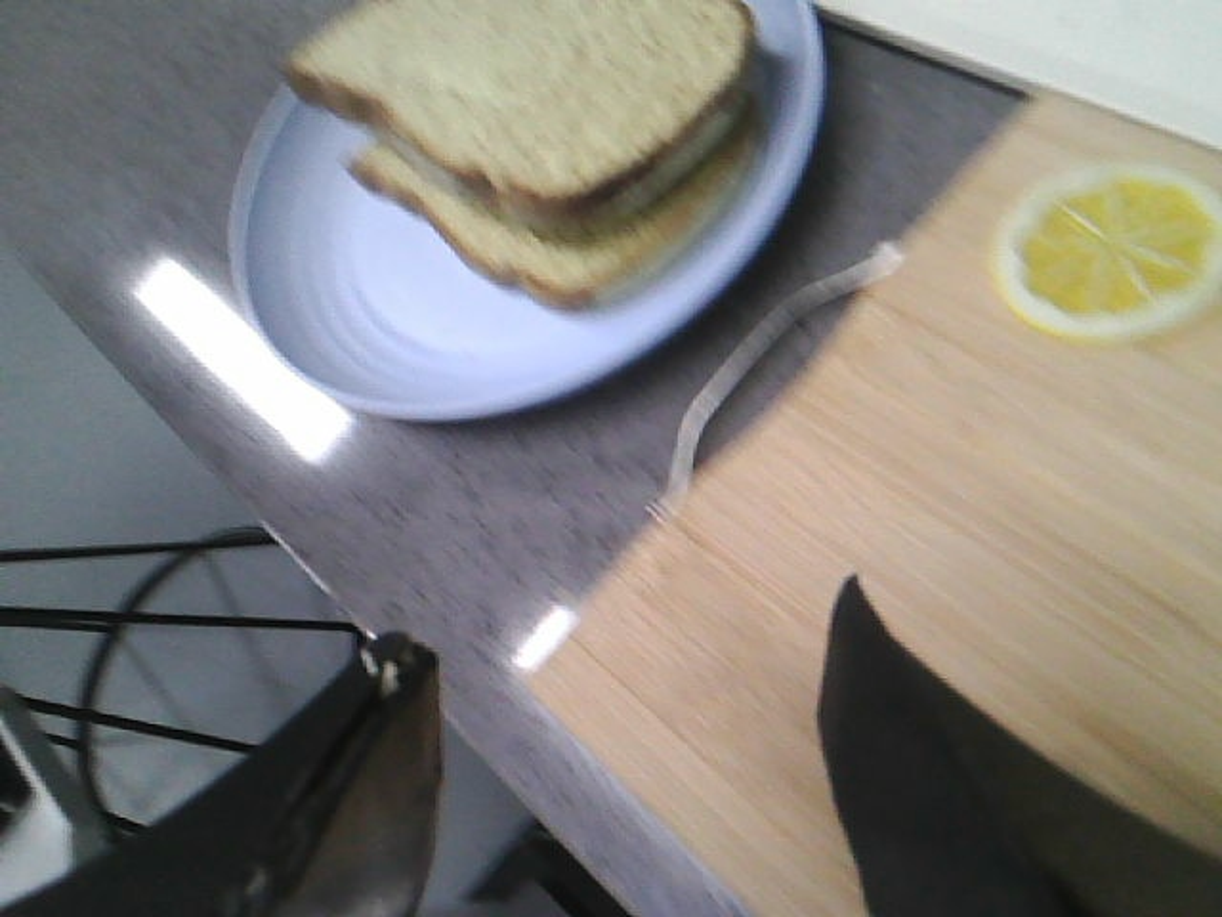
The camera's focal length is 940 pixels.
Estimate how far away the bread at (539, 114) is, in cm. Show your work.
True size ~ 13.7 cm
Endpoints: (342, 114), (734, 114)
Apparent size = 734 - 342 = 392 px
Distance from the camera = focal length * true size / apparent size = 940 * 13.7 / 392 = 32.9 cm
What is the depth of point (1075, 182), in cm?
26.5
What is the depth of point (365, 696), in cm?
9.4
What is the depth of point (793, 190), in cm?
32.2
